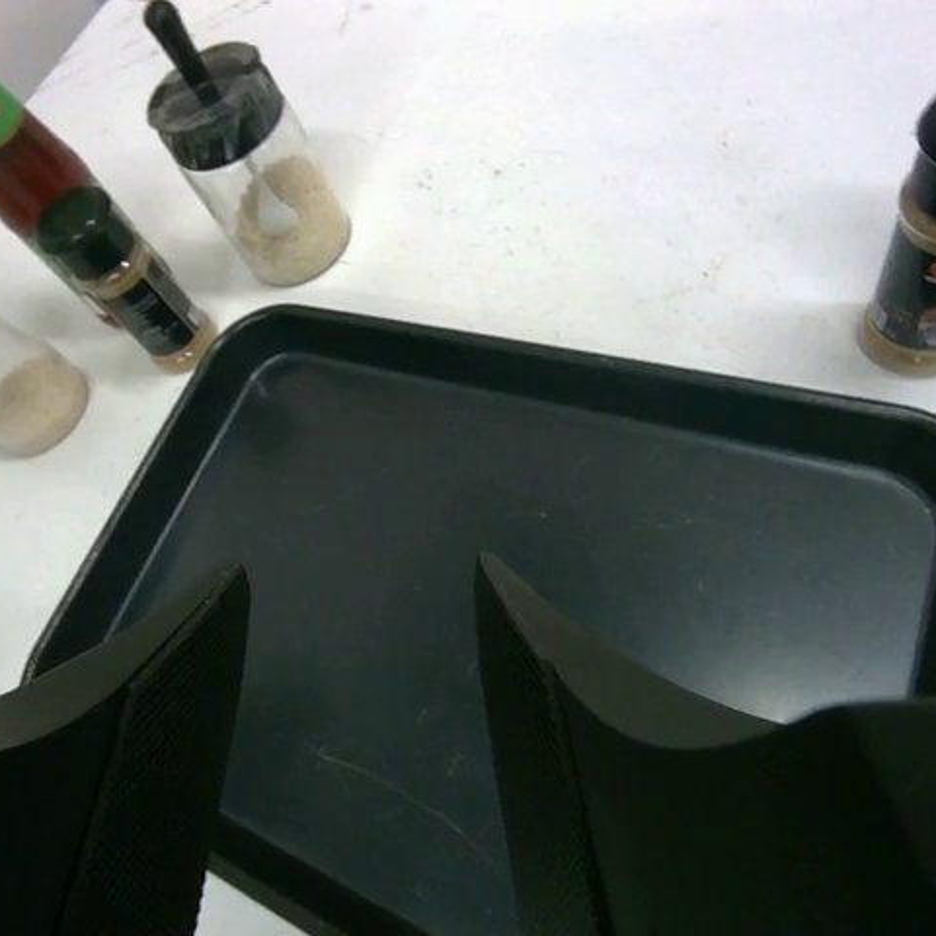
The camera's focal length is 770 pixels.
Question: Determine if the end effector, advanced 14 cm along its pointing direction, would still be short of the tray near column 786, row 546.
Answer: Nope.

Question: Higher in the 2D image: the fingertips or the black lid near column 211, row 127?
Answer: The black lid near column 211, row 127.

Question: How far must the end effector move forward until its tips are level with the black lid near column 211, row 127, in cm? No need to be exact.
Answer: 26 cm.

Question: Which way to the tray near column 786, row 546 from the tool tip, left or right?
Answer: Right.

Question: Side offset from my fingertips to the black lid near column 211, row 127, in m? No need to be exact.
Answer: 0.07 m left.

